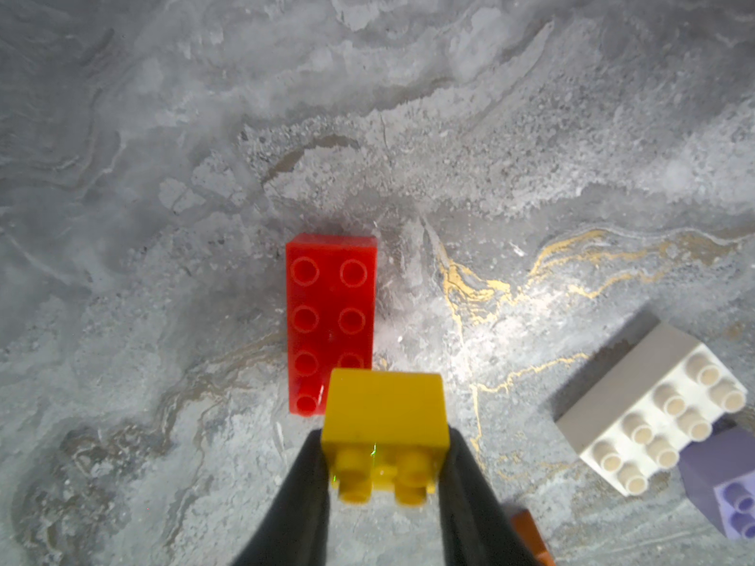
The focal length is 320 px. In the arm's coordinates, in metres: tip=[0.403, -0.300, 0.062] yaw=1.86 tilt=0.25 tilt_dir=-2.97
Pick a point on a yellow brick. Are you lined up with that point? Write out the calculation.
Yellow brick: at (386, 425)
Where the gripper would land: (387, 449)
Error right in the image ≈ 0.000 m
Error up in the image ≈ 0.015 m
Image right, in the arm's axes = (cos(yaw), sin(yaw)) = (cos(1.86), sin(1.86)) = (-0.285, 0.958)
Image up, in the arm's axes = (-sin(yaw), cos(yaw)) = (-0.958, -0.285)
Move = error right × image right + error up × image up = 0.000 × (-0.285, 0.958) + 0.015 × (-0.958, -0.285) = (-0.014, -0.004) m
Goal = tip + move = (0.403, -0.300) + (-0.014, -0.004) = (0.389, -0.304) m
Length of the move = √((-0.014)² + (-0.004)²) = 0.015 m
Lined up (within 0.02 m)? 0.015 < 0.02, so yes
